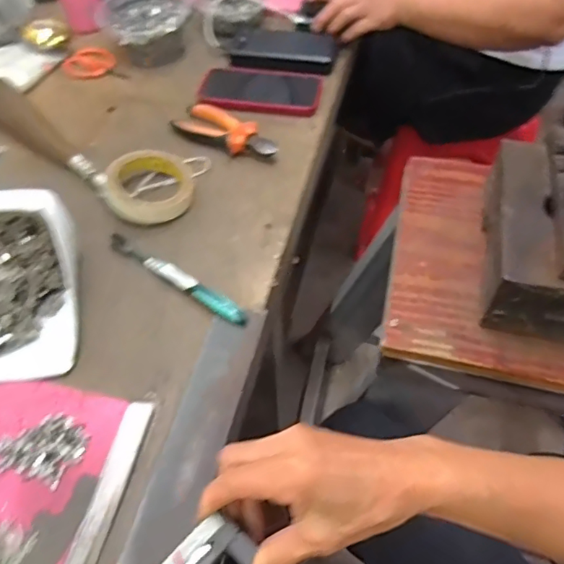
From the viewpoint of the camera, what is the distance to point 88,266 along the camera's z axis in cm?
53.8

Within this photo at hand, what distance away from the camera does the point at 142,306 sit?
51.4 centimetres

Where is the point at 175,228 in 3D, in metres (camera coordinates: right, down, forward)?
(-0.120, -0.060, 0.578)

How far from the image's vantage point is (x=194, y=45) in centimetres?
80.3

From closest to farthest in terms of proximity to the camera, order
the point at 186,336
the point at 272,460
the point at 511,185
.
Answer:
the point at 272,460 → the point at 186,336 → the point at 511,185

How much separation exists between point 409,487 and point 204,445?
0.186 metres

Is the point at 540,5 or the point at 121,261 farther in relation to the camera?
the point at 540,5

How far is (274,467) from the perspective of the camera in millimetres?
297

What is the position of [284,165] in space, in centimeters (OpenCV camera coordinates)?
(0.3, -14.4, 64.4)

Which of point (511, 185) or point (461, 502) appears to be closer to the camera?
point (461, 502)

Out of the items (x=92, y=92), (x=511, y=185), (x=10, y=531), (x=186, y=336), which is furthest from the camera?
(x=92, y=92)

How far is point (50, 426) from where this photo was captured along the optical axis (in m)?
0.426

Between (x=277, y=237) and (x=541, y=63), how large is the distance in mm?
662

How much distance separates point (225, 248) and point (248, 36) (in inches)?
15.75

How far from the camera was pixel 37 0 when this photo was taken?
0.882 metres

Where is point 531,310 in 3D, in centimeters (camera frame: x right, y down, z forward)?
(23.8, 2.7, 50.1)

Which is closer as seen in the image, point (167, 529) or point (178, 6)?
point (167, 529)

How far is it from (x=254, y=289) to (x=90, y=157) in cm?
30.7

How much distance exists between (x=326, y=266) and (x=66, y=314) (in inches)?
39.36

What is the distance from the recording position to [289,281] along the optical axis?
1225mm

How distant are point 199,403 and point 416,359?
226 mm

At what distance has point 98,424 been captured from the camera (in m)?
0.428

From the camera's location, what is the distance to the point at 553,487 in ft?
1.020
